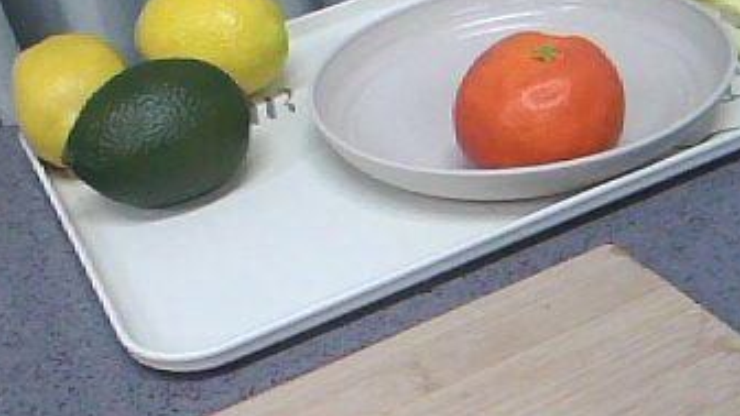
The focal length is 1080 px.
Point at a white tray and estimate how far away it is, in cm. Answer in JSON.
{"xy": [309, 241], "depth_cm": 47.0}
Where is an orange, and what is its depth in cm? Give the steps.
Location: (538, 102)
Edge pixels: (456, 99), (624, 99)
Size in the image = 624 − 456 = 168 px
Physical size ≈ 6.8 cm
Distance = focal length × physical size ÷ size in the image = 1080 × 6.8 ÷ 168 = 43.7 cm
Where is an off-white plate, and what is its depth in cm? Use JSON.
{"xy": [382, 93], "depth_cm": 56.8}
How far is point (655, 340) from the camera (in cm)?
36.7
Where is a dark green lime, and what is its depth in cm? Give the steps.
Location: (157, 137)
Edge pixels: (105, 192), (225, 73)
Size in the image = √((225 − 105)² + (192 − 73)²) = 169 px
Physical size ≈ 7.6 cm
Distance = focal length × physical size ÷ size in the image = 1080 × 7.6 ÷ 169 = 48.6 cm
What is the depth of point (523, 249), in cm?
44.6
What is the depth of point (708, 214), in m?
0.441
